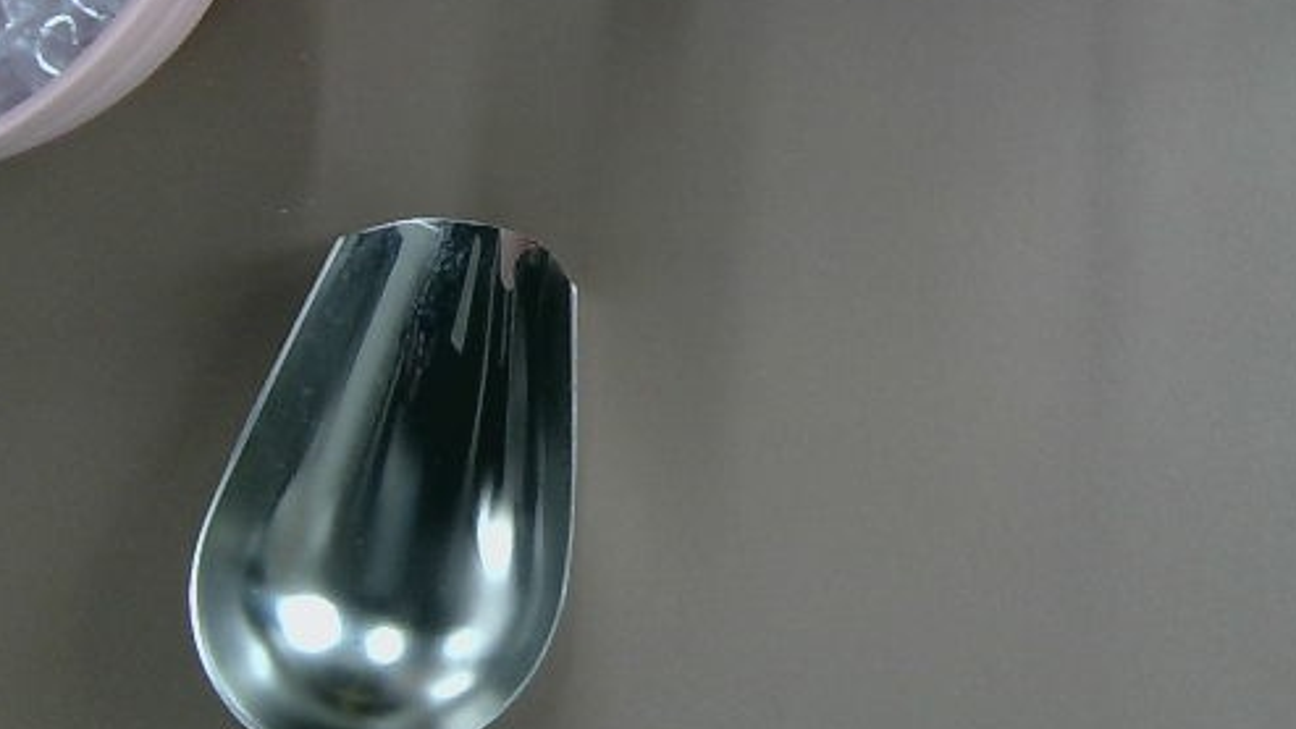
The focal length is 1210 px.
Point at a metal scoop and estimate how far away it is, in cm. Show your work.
Pixel: (379, 580)
Edge pixels: (227, 473), (556, 611)
Size in pixels = √((556 − 227)² + (611 − 473)²) = 357 px
True size ≈ 9.6 cm
Distance = focal length × true size ÷ size in pixels = 1210 × 9.6 ÷ 357 = 32.5 cm
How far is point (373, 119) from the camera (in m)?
0.364
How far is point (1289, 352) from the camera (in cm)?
37.0
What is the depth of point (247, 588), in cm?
32.4
